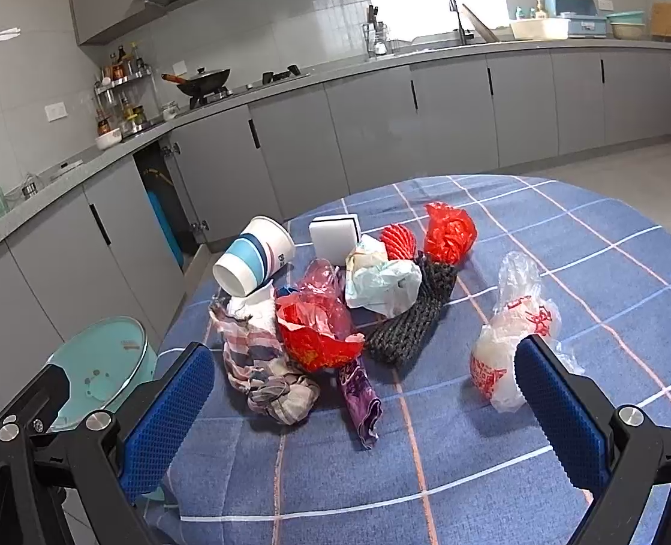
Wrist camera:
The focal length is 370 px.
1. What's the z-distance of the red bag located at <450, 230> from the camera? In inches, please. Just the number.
14.8
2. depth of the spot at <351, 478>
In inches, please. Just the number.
8.4
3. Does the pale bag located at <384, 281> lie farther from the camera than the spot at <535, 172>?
no
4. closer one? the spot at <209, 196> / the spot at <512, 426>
spot at <512, 426>
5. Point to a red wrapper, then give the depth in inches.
<319, 342>, 10.4 inches
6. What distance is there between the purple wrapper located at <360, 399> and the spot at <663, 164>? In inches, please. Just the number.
101.1
